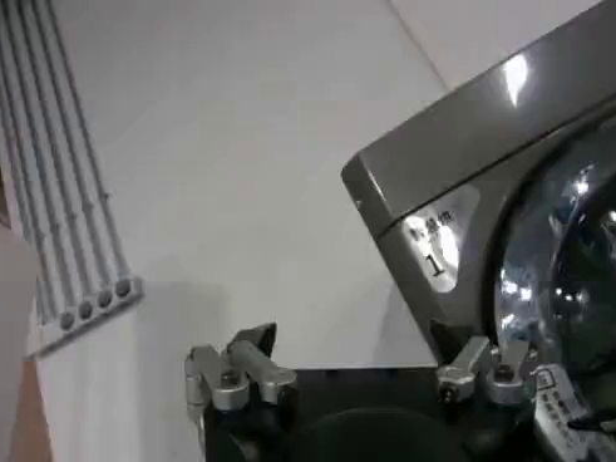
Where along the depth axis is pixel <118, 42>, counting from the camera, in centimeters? 212 cm.
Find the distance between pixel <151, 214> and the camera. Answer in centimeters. 173 cm.
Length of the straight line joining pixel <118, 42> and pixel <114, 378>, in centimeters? 160 cm.
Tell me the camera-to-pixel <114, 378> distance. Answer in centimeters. 159 cm.
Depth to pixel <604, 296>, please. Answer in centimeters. 50 cm.
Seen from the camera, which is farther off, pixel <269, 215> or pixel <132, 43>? Pixel <132, 43>.
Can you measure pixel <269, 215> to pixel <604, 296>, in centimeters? 115 cm.
